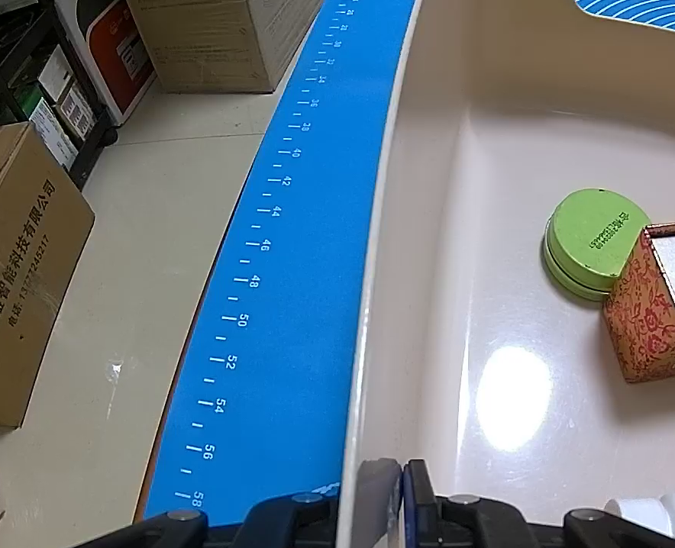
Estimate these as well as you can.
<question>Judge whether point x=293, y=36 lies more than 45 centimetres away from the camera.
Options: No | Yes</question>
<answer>Yes</answer>
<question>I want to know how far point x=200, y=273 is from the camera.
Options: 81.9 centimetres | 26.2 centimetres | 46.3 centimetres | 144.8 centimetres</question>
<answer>81.9 centimetres</answer>
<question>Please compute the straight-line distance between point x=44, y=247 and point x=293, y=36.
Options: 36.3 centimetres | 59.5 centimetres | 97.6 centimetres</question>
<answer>59.5 centimetres</answer>
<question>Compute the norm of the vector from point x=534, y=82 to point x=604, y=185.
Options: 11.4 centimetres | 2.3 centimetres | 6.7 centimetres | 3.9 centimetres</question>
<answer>6.7 centimetres</answer>
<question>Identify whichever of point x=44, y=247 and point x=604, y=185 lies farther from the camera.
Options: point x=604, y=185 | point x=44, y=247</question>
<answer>point x=44, y=247</answer>
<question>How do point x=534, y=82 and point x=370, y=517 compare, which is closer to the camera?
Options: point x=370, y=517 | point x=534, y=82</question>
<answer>point x=370, y=517</answer>
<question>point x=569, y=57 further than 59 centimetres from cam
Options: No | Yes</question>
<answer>No</answer>
